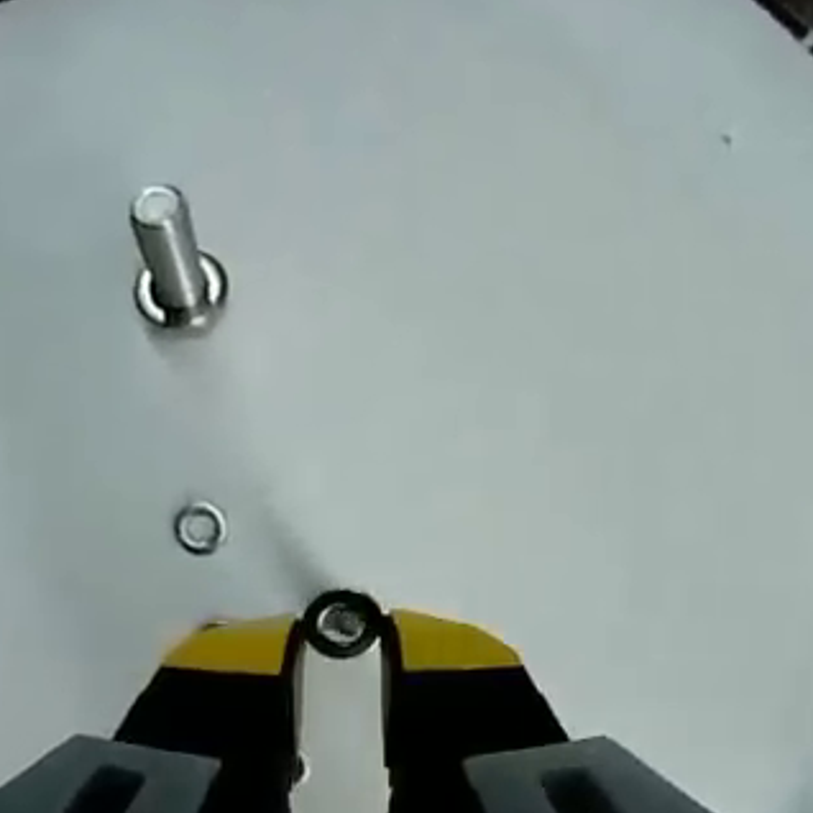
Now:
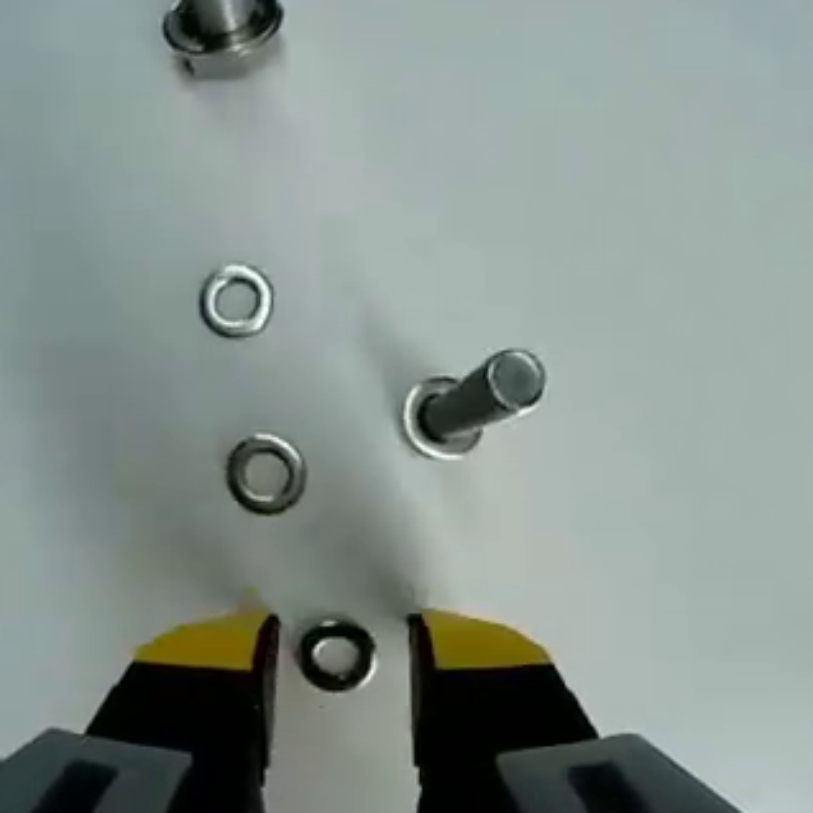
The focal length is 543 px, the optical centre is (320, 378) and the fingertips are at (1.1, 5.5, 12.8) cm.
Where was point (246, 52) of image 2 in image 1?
[201, 322]
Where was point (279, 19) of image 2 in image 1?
[226, 285]
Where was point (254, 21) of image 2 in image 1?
[207, 294]
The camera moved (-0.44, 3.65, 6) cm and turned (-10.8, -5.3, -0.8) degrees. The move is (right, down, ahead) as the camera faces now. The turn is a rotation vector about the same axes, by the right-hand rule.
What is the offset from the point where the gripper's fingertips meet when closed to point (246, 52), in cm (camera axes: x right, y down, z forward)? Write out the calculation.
Match in image 1: (201, 322)
Lens distortion: too large to triangulate
Estimated depth ≈ 13.9 cm
Right of the camera ≈ -2.2 cm
Down from the camera ≈ -9.7 cm
Offset = (right, down, depth) − fingertips = (-2.2, -9.7, 13.9) − (1.1, 5.5, 12.8) = (-3.3, -15.2, 1.1) cm
If I closed now, would that point be between the fingertips? no
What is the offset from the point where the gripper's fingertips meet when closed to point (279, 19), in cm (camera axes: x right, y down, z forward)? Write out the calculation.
Match in image 1: (226, 285)
Lens distortion: too large to triangulate
Estimated depth ≈ 13.8 cm
Right of the camera ≈ -1.2 cm
Down from the camera ≈ -10.9 cm
Offset = (right, down, depth) − fingertips = (-1.2, -10.9, 13.8) − (1.1, 5.5, 12.8) = (-2.3, -16.4, 1.0) cm
If I closed now, would that point be between the fingertips? no
